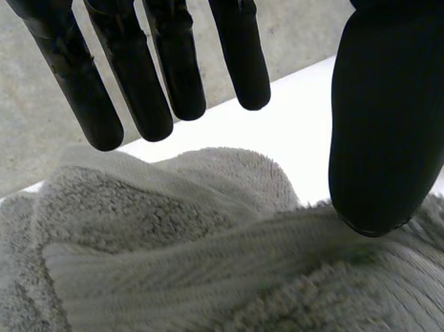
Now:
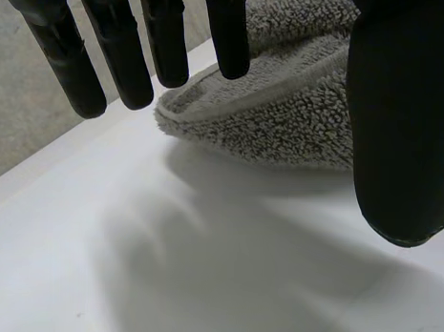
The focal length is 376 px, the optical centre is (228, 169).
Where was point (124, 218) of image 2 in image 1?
out of view
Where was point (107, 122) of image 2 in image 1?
out of view
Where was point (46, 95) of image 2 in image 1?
out of view
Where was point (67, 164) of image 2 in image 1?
out of view
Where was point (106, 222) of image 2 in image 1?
out of view
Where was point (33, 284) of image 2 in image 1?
out of view
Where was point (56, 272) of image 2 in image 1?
out of view
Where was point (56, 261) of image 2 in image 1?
out of view
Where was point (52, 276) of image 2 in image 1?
out of view
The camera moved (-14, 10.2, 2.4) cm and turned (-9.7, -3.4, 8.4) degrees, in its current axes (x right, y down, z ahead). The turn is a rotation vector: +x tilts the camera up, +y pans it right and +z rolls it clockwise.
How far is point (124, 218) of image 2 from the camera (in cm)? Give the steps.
In image 1: out of view, so can't triangulate
Depth ~ 27.3 cm
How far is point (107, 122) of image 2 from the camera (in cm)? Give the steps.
In image 1: out of view, so can't triangulate
Depth ~ 50.4 cm
